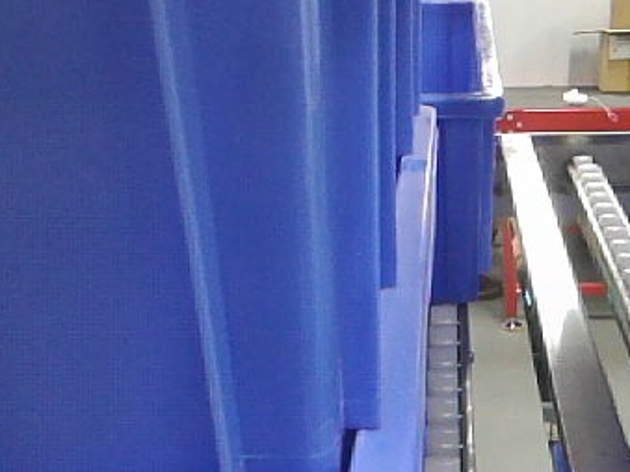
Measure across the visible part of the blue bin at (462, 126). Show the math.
Physical size ≈ 25.2 cm
Edges: (462, 0), (462, 301)
Apparent size = 301 - 0 = 301 px
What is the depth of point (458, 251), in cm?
69.8
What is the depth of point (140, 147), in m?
0.187
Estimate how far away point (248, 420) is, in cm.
22.1
